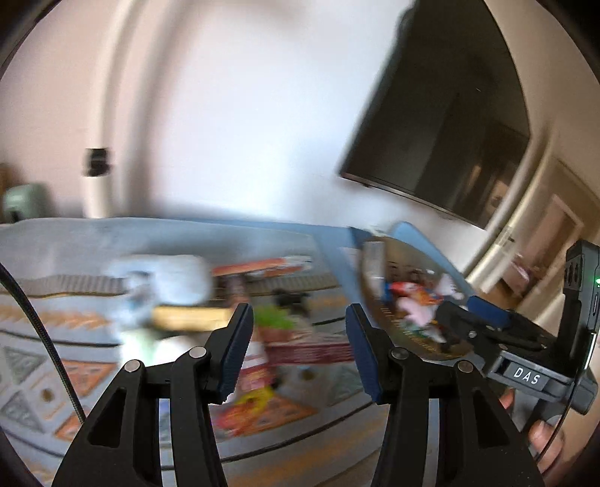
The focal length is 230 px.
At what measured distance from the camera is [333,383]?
23.3 centimetres

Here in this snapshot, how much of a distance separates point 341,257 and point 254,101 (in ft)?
1.041

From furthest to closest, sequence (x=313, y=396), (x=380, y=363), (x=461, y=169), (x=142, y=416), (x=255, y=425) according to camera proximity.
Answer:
(x=461, y=169) > (x=313, y=396) > (x=255, y=425) > (x=380, y=363) > (x=142, y=416)

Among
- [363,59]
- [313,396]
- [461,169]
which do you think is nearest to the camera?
[313,396]

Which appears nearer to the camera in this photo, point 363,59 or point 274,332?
point 274,332

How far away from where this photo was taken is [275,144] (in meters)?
0.341

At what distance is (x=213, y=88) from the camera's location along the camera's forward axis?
245 mm

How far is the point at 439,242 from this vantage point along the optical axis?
31.97 inches

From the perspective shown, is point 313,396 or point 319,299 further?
point 319,299

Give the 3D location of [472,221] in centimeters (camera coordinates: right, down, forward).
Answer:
(60.7, -10.4, 61.7)

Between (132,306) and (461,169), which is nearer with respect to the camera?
(132,306)

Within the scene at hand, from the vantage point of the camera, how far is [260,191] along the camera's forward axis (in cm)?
38.9

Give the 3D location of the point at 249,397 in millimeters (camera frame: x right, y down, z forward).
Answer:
(-44, 142, 190)

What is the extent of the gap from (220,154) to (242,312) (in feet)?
0.959

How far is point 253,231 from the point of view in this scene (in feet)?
1.242

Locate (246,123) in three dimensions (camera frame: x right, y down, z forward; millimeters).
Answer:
(-72, -190, 299)

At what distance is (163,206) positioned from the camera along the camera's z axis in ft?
1.091

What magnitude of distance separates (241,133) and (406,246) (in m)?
0.371

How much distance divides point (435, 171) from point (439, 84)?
0.177 m

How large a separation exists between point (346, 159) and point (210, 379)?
0.324m

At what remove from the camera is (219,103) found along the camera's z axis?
264 mm

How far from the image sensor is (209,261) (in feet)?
0.983

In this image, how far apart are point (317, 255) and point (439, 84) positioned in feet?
1.234
